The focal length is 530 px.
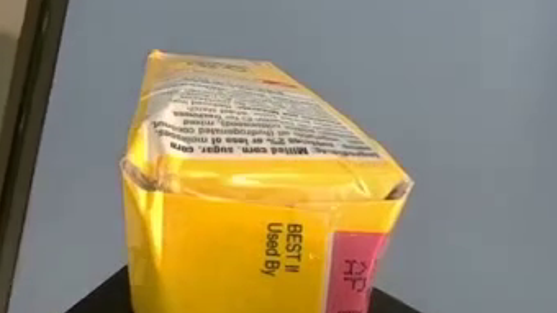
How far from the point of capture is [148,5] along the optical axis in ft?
0.84

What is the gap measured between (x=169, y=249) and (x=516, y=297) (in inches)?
10.23

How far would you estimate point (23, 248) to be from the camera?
0.787 feet

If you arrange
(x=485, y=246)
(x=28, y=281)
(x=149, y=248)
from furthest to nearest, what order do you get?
(x=485, y=246) → (x=28, y=281) → (x=149, y=248)

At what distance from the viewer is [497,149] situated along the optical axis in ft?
0.94

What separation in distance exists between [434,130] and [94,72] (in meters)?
0.17

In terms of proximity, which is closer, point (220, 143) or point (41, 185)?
point (220, 143)

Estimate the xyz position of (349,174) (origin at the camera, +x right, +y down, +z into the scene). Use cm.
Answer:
(0.9, 0.3, 7.4)

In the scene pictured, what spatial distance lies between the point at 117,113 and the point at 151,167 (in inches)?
7.61

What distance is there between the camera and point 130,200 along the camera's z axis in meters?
0.07

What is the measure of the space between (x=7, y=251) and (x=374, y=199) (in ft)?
0.72

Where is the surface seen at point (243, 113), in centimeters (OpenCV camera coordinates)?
(-0.6, -0.7, 9.1)

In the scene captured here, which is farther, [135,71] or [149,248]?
[135,71]

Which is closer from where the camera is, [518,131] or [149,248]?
[149,248]

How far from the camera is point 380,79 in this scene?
27.6cm

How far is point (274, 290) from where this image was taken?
0.07 m

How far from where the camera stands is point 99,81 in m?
0.25

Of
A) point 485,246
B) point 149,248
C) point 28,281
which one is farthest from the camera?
point 485,246

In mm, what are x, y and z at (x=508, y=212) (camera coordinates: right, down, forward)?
(113, 28, 286)

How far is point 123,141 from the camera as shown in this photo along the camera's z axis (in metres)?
0.25

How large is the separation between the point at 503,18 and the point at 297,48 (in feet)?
0.34

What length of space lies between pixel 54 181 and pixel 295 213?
20.6 centimetres

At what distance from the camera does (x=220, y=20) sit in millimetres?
262
